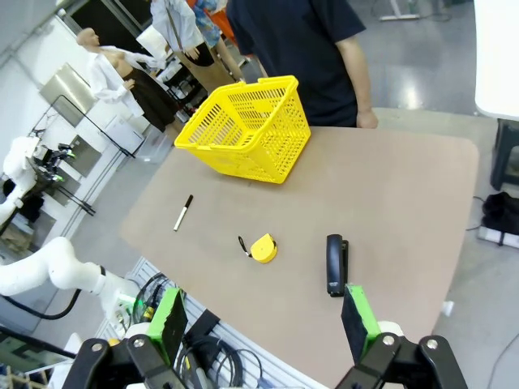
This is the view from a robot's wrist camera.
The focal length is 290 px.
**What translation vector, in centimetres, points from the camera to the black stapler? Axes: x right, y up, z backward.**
(14.5, -8.5, -54.2)

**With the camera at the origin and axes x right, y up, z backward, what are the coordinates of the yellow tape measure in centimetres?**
(1.0, -11.6, -66.8)

